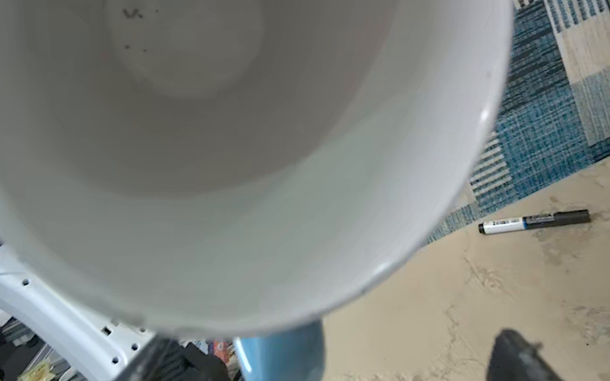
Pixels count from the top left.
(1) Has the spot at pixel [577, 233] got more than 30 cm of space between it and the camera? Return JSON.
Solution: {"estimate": true}
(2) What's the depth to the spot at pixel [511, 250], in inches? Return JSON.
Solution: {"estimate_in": 23.8}
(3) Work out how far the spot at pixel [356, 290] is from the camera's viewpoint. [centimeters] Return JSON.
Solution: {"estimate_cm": 7.4}
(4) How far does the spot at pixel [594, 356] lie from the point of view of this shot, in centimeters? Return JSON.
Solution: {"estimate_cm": 43.5}
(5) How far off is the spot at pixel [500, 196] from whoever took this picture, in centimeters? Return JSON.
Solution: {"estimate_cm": 75.8}
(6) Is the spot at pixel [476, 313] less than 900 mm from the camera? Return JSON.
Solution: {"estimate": true}
